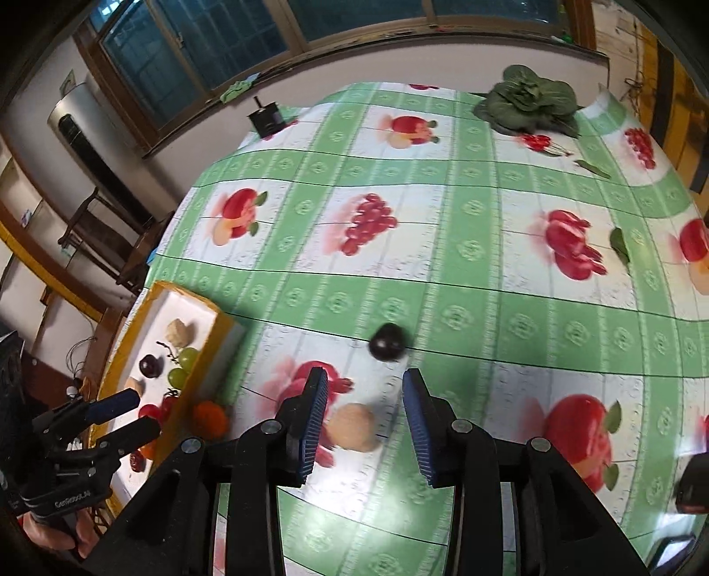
Making a two-panel strip of the small beige fruit seen at (350,426) and the green grape seen at (176,376) arranged as they are in the photo, which panel goes on the right, the green grape seen at (176,376) or the small beige fruit seen at (350,426)? The small beige fruit.
If a tool must reach the green grape seen at (176,376) from the side not facing the dark cherry seen at (387,344), is that right or left, from the camera's view? Left.
If depth is the z coordinate along the optical axis, pointing away from the lens, is the depth of the green grape seen at (176,376) lower than that of the small beige fruit seen at (350,426)? No.
